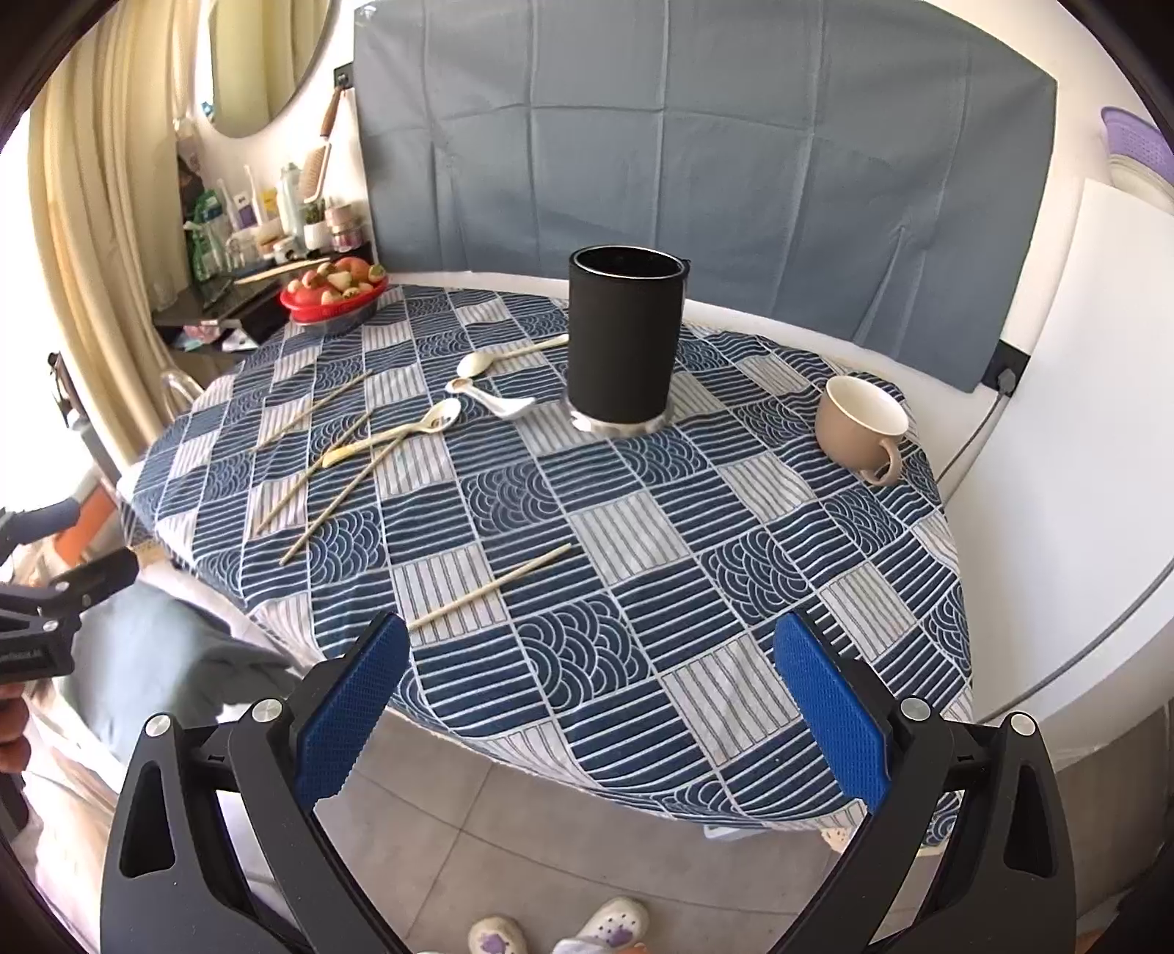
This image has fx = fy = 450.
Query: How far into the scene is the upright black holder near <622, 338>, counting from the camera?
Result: approximately 37.0 cm
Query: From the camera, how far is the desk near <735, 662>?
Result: approximately 27.9 cm
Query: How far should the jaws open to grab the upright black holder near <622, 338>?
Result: approximately 10.1 cm
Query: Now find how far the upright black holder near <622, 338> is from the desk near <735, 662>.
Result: approximately 27.1 cm
